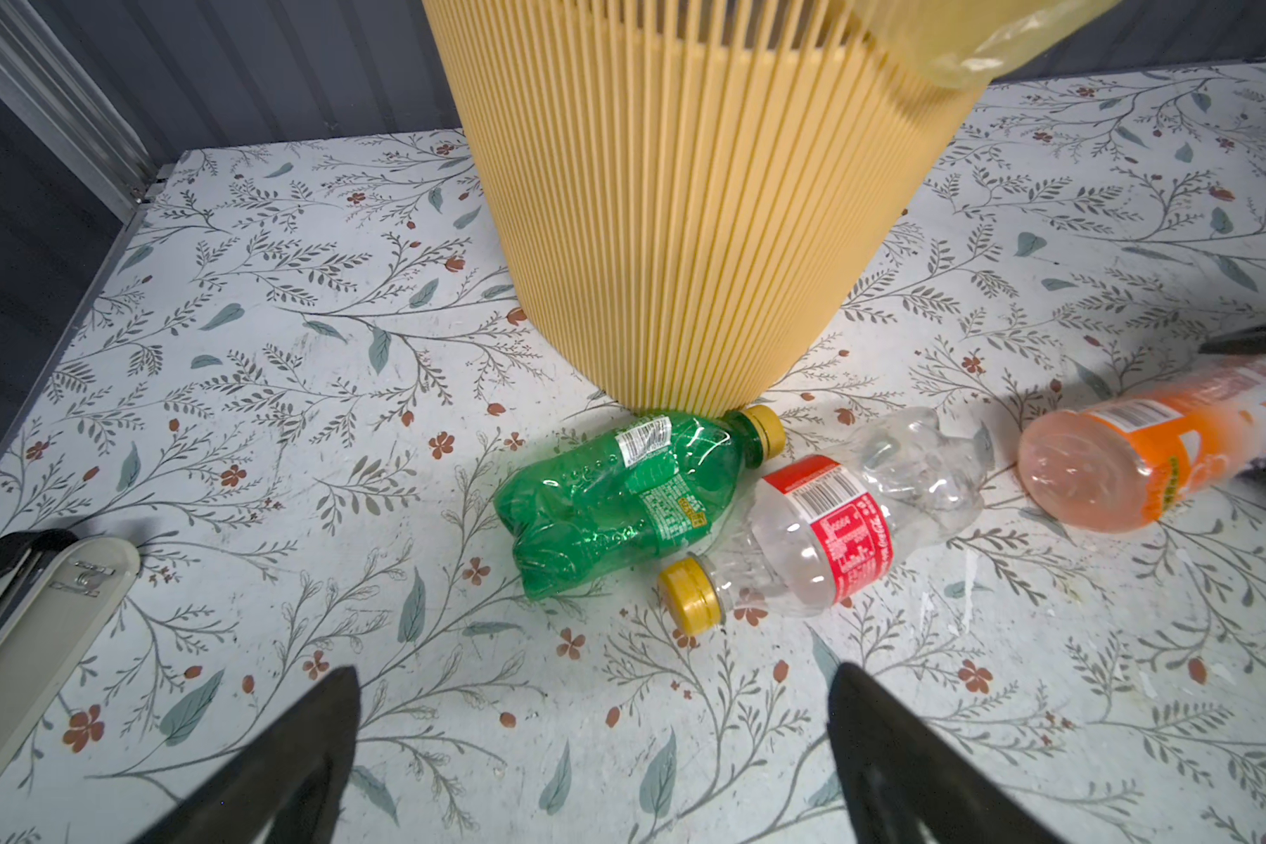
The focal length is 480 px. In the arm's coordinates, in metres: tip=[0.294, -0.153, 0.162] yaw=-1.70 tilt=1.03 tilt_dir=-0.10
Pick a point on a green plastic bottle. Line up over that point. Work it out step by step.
Green plastic bottle: at (616, 502)
Spot straight below the gripper: (600, 724)
Error right in the image ≈ 0.010 m
Error up in the image ≈ 0.087 m
Image right, in the arm's axes = (cos(yaw), sin(yaw)) = (cos(-1.70), sin(-1.70)) = (-0.129, -0.992)
Image up, in the arm's axes = (-sin(yaw), cos(yaw)) = (0.992, -0.129)
Move = error right × image right + error up × image up = 0.010 × (-0.129, -0.992) + 0.087 × (0.992, -0.129) = (0.085, -0.021) m
Target = tip + move = (0.294, -0.153) + (0.085, -0.021) = (0.379, -0.174) m
Distance to move = √(0.085² + (-0.021)²) = 0.088 m
Lined up before the move (within 0.02 m)? 0.088 ≥ 0.02, so no
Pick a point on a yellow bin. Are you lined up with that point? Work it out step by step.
Yellow bin: at (705, 145)
Spot straight below the gripper: (600, 724)
Error right in the image ≈ 0.036 m
Error up in the image ≈ 0.130 m
Image right, in the arm's axes = (cos(yaw), sin(yaw)) = (cos(-1.70), sin(-1.70)) = (-0.129, -0.992)
Image up, in the arm's axes = (-sin(yaw), cos(yaw)) = (0.992, -0.129)
Move = error right × image right + error up × image up = 0.036 × (-0.129, -0.992) + 0.130 × (0.992, -0.129) = (0.124, -0.052) m
Target = tip + move = (0.294, -0.153) + (0.124, -0.052) = (0.418, -0.205) m
Distance to move = √(0.124² + (-0.052)²) = 0.134 m
Lined up (within 0.02 m)? 0.134 ≥ 0.02, so no
